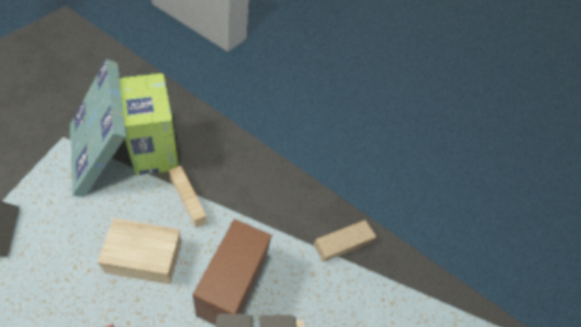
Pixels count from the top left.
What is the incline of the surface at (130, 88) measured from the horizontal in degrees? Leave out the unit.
0
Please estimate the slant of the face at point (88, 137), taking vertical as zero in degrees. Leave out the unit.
35
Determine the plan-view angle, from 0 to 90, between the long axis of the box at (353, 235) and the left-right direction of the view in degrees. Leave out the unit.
27
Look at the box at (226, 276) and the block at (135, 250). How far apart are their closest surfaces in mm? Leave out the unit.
43
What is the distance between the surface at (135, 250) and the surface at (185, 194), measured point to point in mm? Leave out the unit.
96
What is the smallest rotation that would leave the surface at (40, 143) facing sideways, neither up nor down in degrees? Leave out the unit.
90
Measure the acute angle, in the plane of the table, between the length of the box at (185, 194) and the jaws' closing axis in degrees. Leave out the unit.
61
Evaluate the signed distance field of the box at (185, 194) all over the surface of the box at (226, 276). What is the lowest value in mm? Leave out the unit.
45
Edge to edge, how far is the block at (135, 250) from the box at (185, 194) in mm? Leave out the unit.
24
